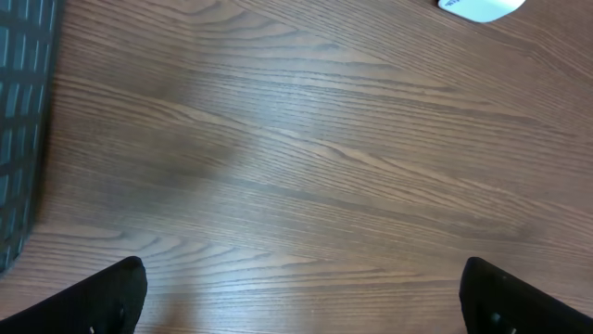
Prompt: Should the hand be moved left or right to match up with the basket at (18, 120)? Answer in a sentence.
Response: To line up with the basket at (18, 120), the gripper must shift left.

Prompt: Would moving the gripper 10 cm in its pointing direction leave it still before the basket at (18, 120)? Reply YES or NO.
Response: YES

